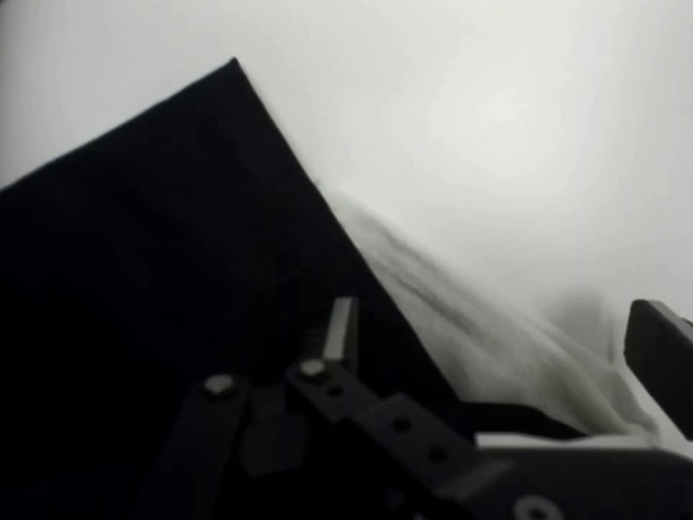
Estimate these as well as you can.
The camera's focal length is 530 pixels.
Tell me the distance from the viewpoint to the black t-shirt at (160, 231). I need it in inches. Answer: Depth: 8.1 in.
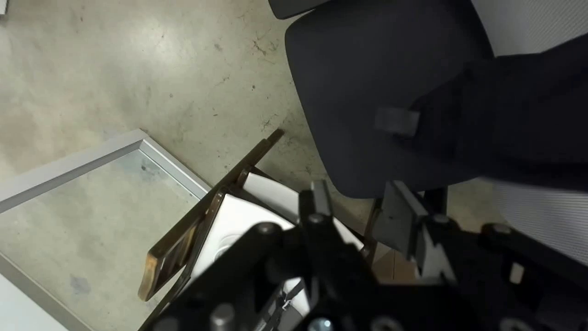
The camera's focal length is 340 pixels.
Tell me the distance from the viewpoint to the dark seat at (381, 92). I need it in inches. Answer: Depth: 32.7 in.
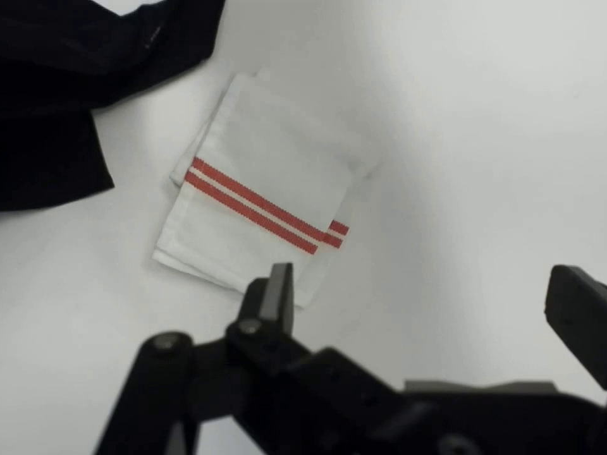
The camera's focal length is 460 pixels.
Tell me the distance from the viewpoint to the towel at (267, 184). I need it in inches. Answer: Depth: 17.7 in.
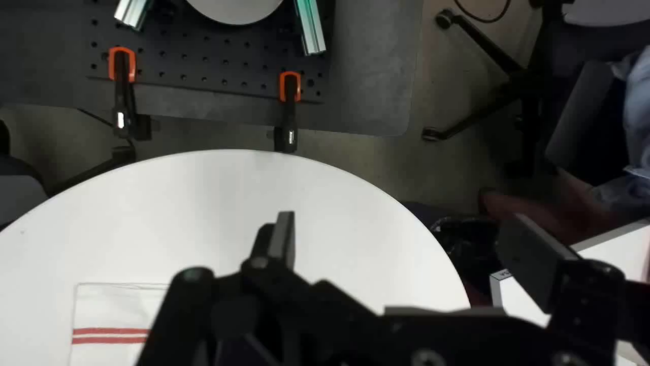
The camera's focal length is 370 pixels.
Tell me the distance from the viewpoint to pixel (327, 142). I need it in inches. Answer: Depth: 54.8 in.
